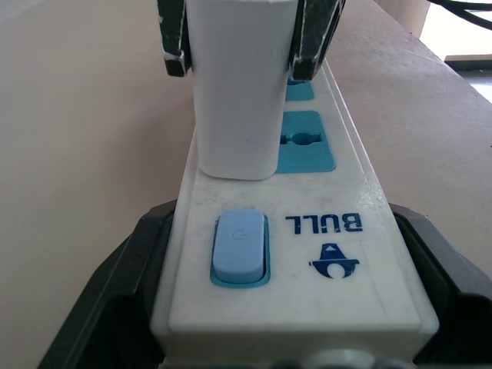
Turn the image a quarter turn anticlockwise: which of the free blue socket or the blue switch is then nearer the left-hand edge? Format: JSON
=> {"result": "the free blue socket"}
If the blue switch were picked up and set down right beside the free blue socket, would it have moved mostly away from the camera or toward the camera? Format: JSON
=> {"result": "away from the camera"}
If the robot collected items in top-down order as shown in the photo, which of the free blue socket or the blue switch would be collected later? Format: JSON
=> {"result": "the blue switch"}
